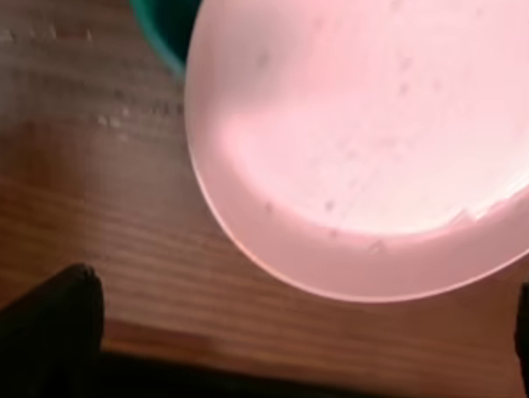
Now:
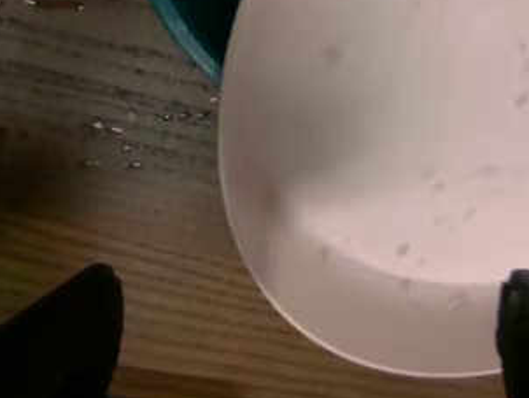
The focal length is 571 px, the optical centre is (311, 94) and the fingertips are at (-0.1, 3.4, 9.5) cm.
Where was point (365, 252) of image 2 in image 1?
[301, 207]
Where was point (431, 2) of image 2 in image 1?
[329, 22]
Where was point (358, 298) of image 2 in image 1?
[294, 242]
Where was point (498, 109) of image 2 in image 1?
[387, 96]
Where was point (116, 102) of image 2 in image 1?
[115, 103]
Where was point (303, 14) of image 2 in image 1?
[240, 33]
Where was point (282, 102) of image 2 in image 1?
[230, 93]
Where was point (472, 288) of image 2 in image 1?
[387, 237]
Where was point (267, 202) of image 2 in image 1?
[222, 165]
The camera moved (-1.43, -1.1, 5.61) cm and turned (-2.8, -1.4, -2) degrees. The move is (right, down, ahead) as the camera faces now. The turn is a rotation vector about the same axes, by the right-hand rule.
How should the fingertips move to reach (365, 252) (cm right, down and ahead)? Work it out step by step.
Match in image 1: (301, 207)
Lens distortion: small
Without the rotation = (301, 207) rotated by (2.8, 1.4, 2) degrees = (312, 178)
Parallax in y = 178 − 252 = -74 px
Pixels from centre = 178 − 94 = 84 px
Depth = (focal length × move down − pixels from centre × move ahead) ÷ parallax = (571 × (-1.1) − 84 × 5.61) ÷ (-74) = (-628.1 − 471.24) ÷ (-74) = -1099.34 ÷ (-74) = 14.9 cm
Right of the camera = (x − centre x) × depth ÷ focal length = (365 − 311) × 14.9 ÷ 571 = 1.4 cm
Down from the camera = (y − centre y) × depth ÷ focal length = (252 − 94) × 14.9 ÷ 571 = 4.1 cm
From the fingertips = (right, down, depth) − fingertips = (1.4, 4.1, 14.9) − (-0.1, 3.4, 9.5) = (1.5, 0.7, 5.4) cm
Would the fingertips close on that exact spot? no
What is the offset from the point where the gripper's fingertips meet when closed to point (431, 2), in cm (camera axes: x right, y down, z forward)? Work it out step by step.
Match in image 1: (329, 22)
Lens distortion: small
Without the rotation = (329, 22) rotated by (2.8, 1.4, 2) degrees = (346, -6)
Parallax in x = 346 − 431 = -85 px
Pixels from centre = 346 − 311 = 35 px
Depth = (focal length × move right − pixels from centre × move ahead) ÷ parallax = (571 × (-1.43) − 35 × 5.61) ÷ (-85) = (-816.53 − 196.35) ÷ (-85) = -1012.88 ÷ (-85) = 11.9 cm
Right of the camera = (x − centre x) × depth ÷ focal length = (431 − 311) × 11.9 ÷ 571 = 2.5 cm
Down from the camera = (y − centre y) × depth ÷ focal length = (2 − 94) × 11.9 ÷ 571 = -1.9 cm
From the fingertips = (right, down, depth) − fingertips = (2.5, -1.9, 11.9) − (-0.1, 3.4, 9.5) = (2.6, -5.3, 2.4) cm
Would the fingertips close on that exact spot? no
